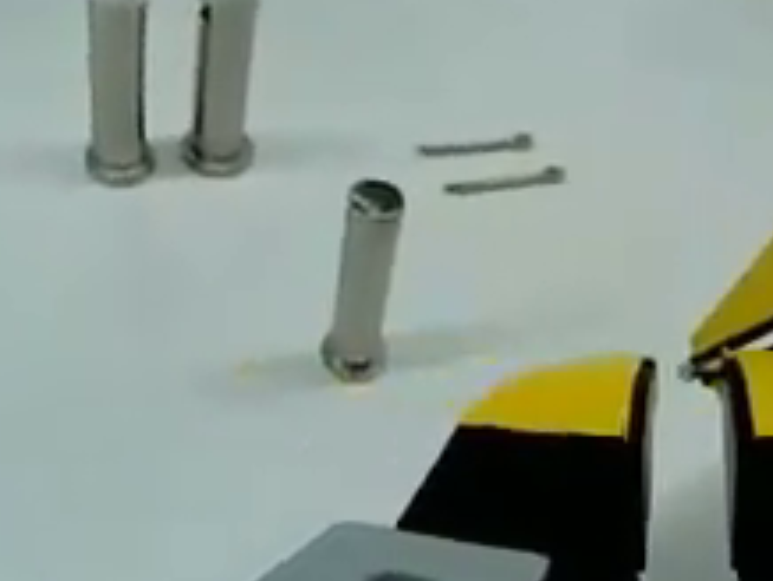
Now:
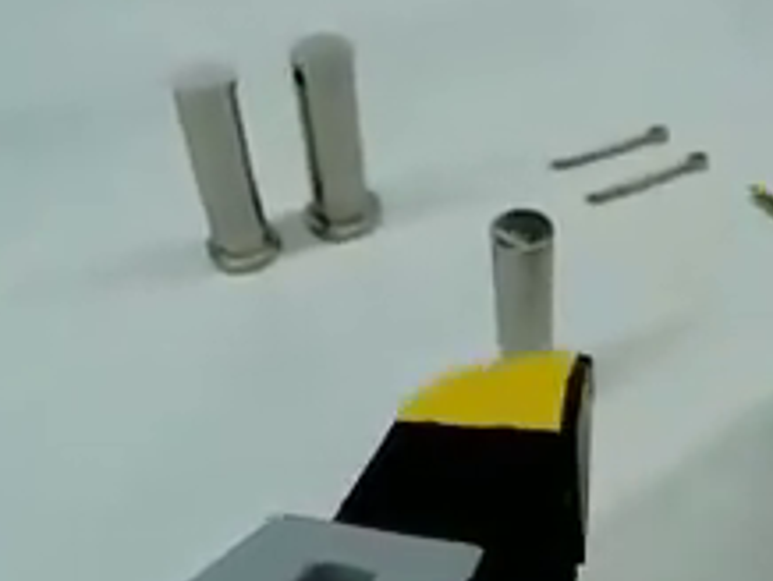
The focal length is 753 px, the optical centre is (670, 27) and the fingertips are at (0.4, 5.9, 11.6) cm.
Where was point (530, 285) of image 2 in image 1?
[374, 253]
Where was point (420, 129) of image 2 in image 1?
[307, 87]
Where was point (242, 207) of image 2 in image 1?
[127, 123]
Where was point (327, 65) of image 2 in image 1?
[234, 10]
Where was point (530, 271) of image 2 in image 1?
[376, 239]
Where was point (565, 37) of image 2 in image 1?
[460, 31]
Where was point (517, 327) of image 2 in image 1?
[355, 292]
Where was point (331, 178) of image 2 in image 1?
[213, 115]
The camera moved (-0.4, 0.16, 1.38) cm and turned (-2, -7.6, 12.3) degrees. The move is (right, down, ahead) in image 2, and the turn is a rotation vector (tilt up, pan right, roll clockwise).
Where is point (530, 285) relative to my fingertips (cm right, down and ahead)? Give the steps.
Match in image 1: (374, 253)
Lens distortion: too large to triangulate
Estimated depth ≈ 15.7 cm
Right of the camera ≈ -3.1 cm
Down from the camera ≈ 5.7 cm
Offset = (right, down, depth) − fingertips = (-3.1, 5.7, 15.7) − (0.4, 5.9, 11.6) = (-3.5, -0.2, 4.1) cm
Between the fingers? no
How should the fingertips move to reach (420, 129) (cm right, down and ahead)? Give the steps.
Match in image 1: (307, 87)
Lens distortion: too large to triangulate
Estimated depth ≈ 28.6 cm
Right of the camera ≈ -10.0 cm
Down from the camera ≈ 4.1 cm
Offset = (right, down, depth) − fingertips = (-10.0, 4.1, 28.6) − (0.4, 5.9, 11.6) = (-10.4, -1.8, 17.0) cm
Between the fingers? no
